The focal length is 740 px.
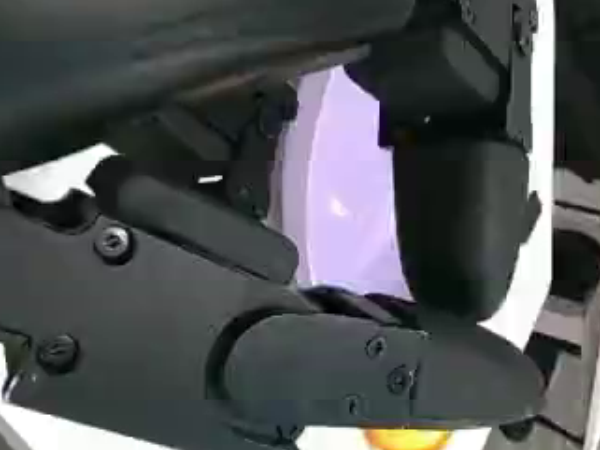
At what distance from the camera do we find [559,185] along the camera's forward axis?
0.992 metres

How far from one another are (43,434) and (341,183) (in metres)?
0.189

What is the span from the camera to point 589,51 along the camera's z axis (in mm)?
832

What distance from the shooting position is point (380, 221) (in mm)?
428

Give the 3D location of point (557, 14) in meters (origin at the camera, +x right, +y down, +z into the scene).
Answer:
(0.297, -0.247, 0.818)

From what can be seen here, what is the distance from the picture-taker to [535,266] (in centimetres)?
81.4

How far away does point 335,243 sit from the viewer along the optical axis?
1.269 ft

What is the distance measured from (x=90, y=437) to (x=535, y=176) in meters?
0.558

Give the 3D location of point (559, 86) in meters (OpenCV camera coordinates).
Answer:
(0.323, -0.174, 0.884)

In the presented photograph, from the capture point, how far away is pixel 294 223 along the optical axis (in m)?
0.308

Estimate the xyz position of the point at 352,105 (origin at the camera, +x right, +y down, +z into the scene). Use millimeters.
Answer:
(27, -60, 369)

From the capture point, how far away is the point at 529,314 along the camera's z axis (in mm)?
843

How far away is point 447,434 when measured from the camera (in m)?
0.472

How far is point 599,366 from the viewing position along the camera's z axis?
1.212 m
